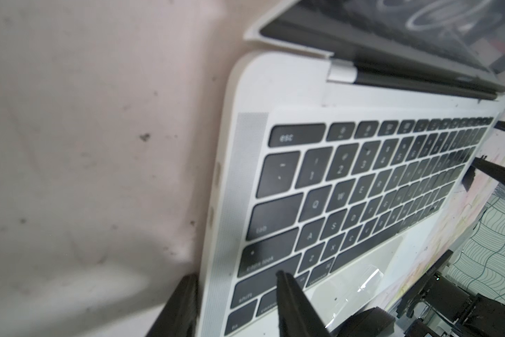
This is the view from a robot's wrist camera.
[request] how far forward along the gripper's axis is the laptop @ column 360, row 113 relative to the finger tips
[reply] Looks like 2.5 centimetres.
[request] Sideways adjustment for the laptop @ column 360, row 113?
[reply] I'd say 4.8 centimetres to the right.
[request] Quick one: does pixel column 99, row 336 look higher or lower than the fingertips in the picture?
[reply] Pixel column 99, row 336 is lower in the picture.
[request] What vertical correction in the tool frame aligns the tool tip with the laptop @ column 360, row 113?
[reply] I'd say 6.1 centimetres up.
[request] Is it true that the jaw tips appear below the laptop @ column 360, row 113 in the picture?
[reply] Yes.
